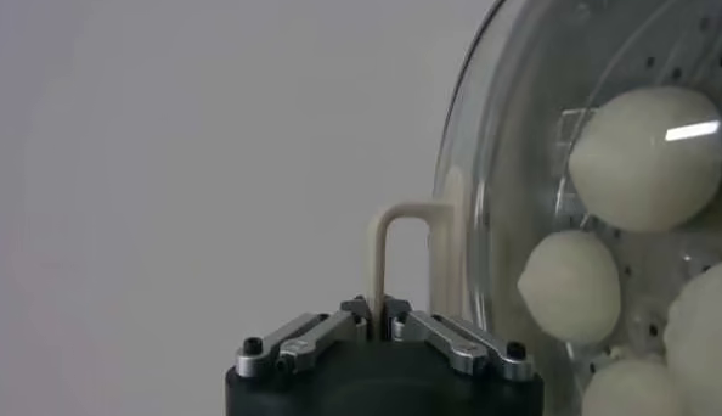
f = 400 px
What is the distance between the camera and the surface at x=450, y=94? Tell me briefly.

About 51.4 cm.

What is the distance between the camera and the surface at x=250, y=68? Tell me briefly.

About 51.2 cm.

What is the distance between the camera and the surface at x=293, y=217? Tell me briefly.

About 52.9 cm.

